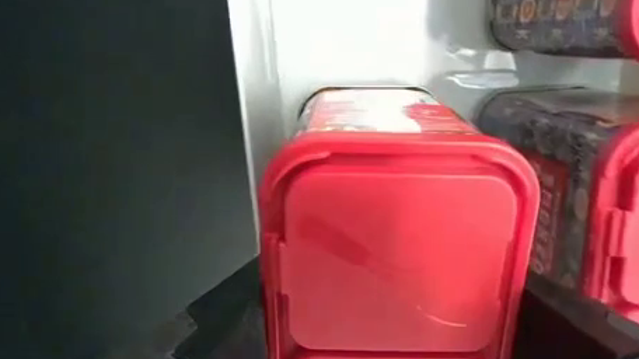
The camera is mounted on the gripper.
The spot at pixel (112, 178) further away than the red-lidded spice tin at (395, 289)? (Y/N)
Y

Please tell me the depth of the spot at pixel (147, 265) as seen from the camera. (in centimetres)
18 centimetres

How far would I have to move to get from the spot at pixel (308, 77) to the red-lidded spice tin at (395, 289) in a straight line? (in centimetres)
10 centimetres

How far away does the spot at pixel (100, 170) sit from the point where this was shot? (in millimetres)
167 millimetres

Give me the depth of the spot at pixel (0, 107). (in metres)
0.16 metres

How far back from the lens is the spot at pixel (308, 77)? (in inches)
6 inches

